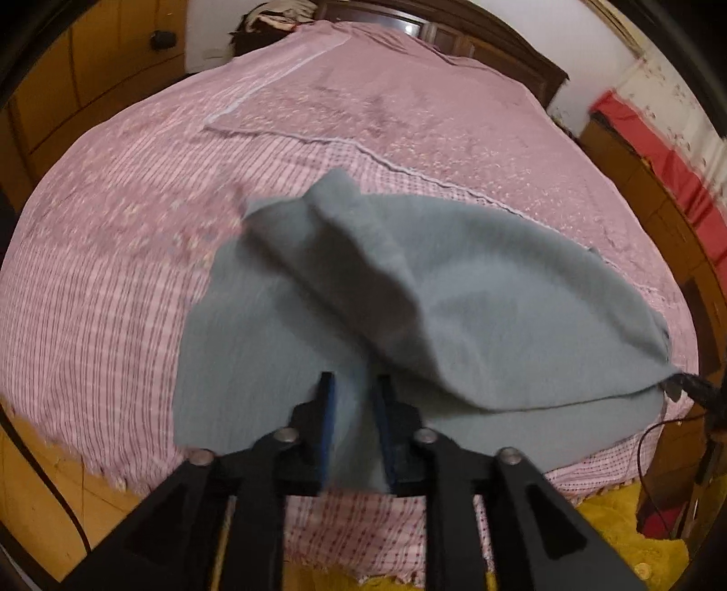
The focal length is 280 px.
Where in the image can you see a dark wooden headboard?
[500, 50]

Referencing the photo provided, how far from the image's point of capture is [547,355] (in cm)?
16.0

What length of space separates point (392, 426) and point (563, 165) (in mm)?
725

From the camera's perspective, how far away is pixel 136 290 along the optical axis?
145 millimetres

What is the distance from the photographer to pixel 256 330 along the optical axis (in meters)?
0.141

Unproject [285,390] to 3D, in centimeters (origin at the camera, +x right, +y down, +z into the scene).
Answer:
(-3.3, 3.8, 13.1)

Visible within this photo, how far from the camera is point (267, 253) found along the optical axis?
6.11 inches

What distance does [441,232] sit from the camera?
0.162 m

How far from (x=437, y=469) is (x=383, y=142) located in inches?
11.30

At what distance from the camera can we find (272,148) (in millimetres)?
205

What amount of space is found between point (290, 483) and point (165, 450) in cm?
12.2

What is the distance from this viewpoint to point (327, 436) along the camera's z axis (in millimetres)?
86

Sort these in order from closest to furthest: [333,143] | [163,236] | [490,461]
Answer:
[490,461] < [163,236] < [333,143]

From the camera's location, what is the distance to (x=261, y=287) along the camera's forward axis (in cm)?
14.9

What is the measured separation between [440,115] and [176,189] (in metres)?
0.414

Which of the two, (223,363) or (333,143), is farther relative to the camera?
(333,143)

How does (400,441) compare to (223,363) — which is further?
(223,363)

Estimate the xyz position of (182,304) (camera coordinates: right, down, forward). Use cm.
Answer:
(-10.4, -0.5, 15.1)
